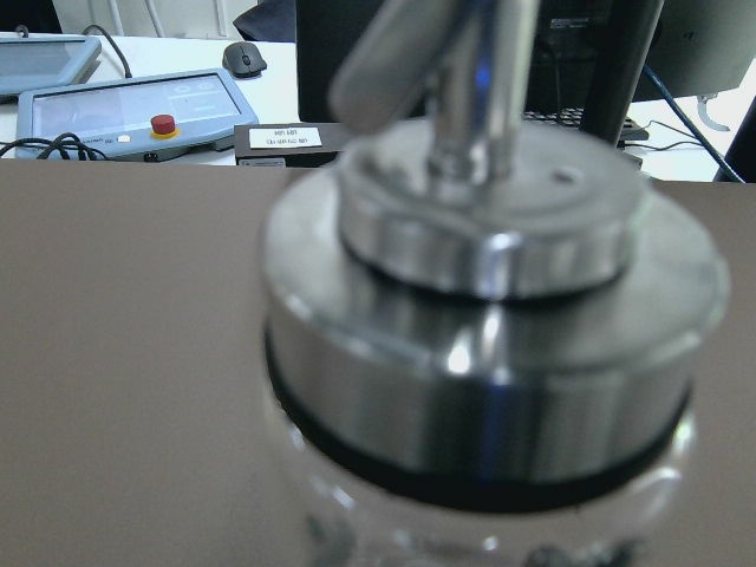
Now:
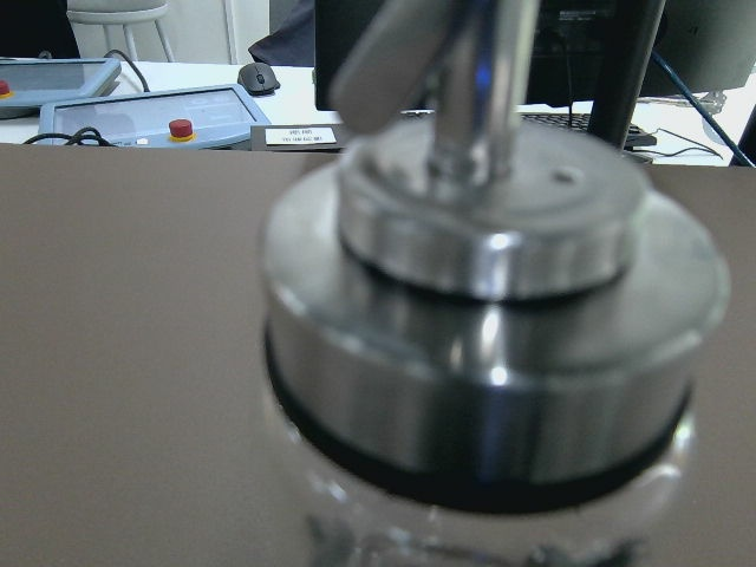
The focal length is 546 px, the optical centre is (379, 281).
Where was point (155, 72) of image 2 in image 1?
[137, 51]
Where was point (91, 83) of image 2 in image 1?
[70, 67]
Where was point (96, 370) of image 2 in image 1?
[77, 433]
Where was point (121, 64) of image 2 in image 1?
[101, 43]
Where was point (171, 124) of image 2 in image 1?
[153, 120]
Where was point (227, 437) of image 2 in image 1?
[205, 509]
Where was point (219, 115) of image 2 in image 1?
[202, 105]
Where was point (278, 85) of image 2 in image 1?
[264, 66]
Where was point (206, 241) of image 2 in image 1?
[186, 278]
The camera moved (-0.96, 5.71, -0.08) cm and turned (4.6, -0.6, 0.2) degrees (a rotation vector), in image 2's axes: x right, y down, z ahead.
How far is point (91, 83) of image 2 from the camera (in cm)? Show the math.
In image 1: (70, 67)
Lens distortion: small
Without the rotation = (70, 67) rotated by (-4.6, 0.6, -0.2) degrees = (85, 118)
Disparity in y = 118 − 83 = 35 px
Pixels from centre = 118 − 281 = -163 px
Depth = (focal length × move down − pixels from centre × move ahead) / disparity = (546 × 5.71 − (-163) × (-0.08)) / 35 = (3117.66 − 13.04) / 35 = 3104.62 / 35 = 88.7 cm
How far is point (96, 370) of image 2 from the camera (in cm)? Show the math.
In image 1: (77, 433)
Lens distortion: small
Without the rotation = (77, 433) rotated by (-4.6, 0.6, -0.2) degrees = (77, 481)
Disparity in y = 481 − 370 = 111 px
Pixels from centre = 481 − 281 = 200 px
Depth = (focal length × move down − pixels from centre × move ahead) / disparity = (546 × 5.71 − 200 × (-0.08)) / 111 = (3117.66 − (-16)) / 111 = 3133.66 / 111 = 28.2 cm
